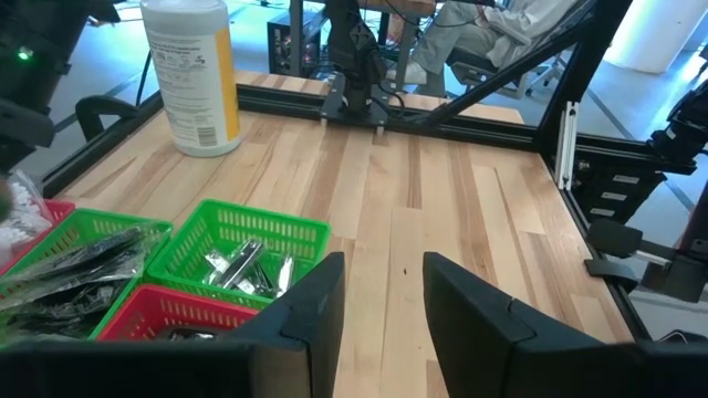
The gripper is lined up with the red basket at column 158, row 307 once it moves 19.0 cm left and 14.5 cm down.
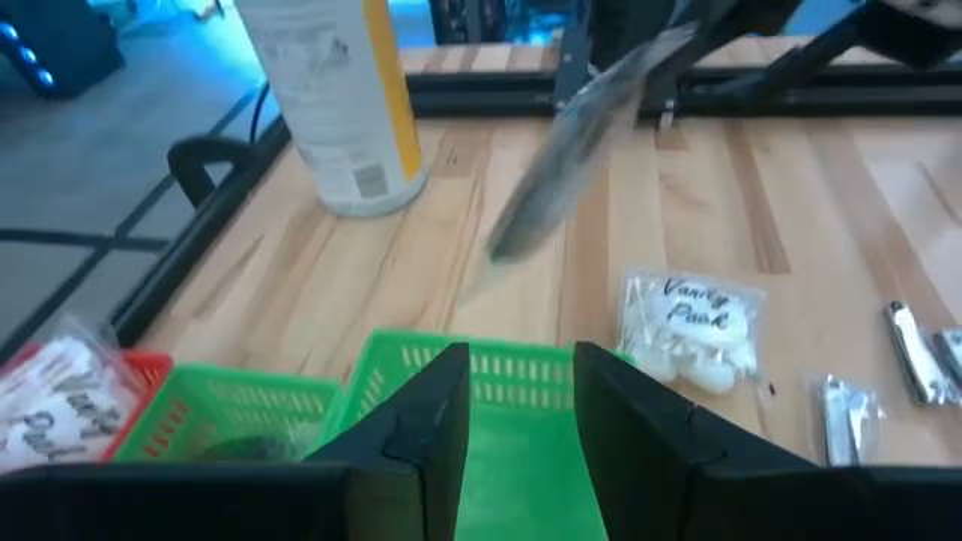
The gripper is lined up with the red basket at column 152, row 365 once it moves 21.1 cm left and 9.6 cm down.
